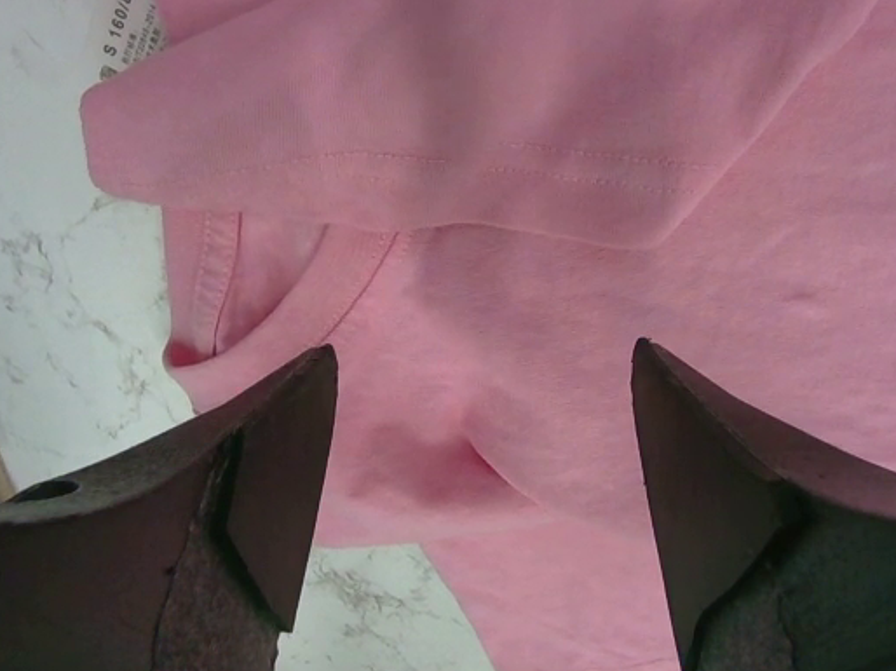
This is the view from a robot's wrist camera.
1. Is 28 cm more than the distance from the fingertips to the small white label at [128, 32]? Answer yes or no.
Yes.
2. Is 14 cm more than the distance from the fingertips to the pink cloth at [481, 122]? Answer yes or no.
Yes.
